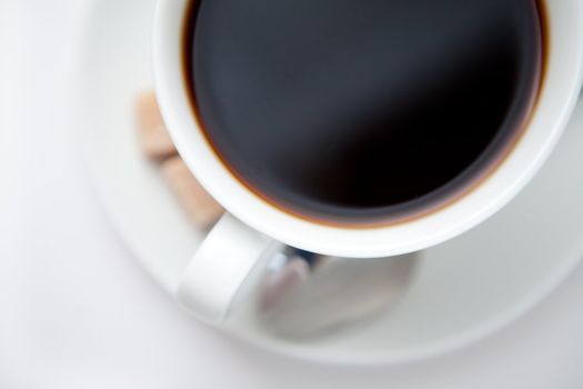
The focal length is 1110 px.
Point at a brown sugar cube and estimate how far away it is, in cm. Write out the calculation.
Location: (191, 193)
Opposite edges: (167, 160), (213, 222)
Size in pixels = √((213 - 167)² + (222 - 160)²) = 77 px
Real size ≈ 1.7 cm
Distance from the camera = focal length × real size / size in pixels = 1110 × 1.7 / 77 = 24.5 cm
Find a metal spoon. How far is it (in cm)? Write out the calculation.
Location: (328, 291)
Opposite edges: (258, 303), (412, 276)
Size in pixels = √((412 - 258)² + (303 - 276)²) = 156 px
Real size ≈ 3.7 cm
Distance from the camera = focal length × real size / size in pixels = 1110 × 3.7 / 156 = 26.3 cm
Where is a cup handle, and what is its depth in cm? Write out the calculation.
Location: (220, 269)
Opposite edges: (193, 313), (247, 226)
Size in pixels = √((247 - 193)² + (313 - 226)²) = 102 px
Real size ≈ 1.9 cm
Distance from the camera = focal length × real size / size in pixels = 1110 × 1.9 / 102 = 20.7 cm
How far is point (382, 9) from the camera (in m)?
0.240
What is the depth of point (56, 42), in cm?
26.5
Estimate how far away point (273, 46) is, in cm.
23.9
